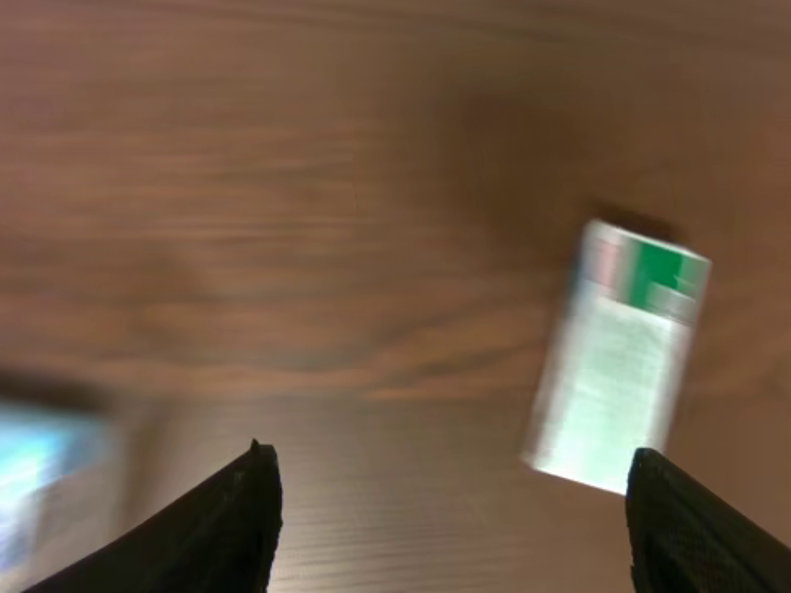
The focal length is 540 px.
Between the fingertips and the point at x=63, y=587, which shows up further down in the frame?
The point at x=63, y=587
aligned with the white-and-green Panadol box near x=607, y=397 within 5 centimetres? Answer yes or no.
No
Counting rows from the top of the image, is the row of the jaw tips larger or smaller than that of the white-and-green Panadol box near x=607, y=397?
Larger
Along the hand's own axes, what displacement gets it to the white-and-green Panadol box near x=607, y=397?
6.9 centimetres to the right, 7.2 centimetres down and 12.9 centimetres forward
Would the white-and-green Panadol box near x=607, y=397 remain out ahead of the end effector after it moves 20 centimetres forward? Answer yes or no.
No
